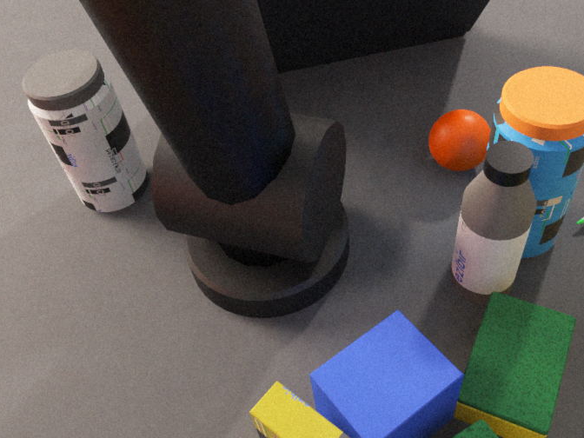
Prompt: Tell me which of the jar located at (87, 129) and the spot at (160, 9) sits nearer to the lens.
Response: The spot at (160, 9).

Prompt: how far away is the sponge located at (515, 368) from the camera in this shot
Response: 43.4 centimeters.

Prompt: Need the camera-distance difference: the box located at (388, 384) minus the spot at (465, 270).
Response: -9.0 centimeters.

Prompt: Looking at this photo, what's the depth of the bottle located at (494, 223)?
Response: 42.9 centimeters.

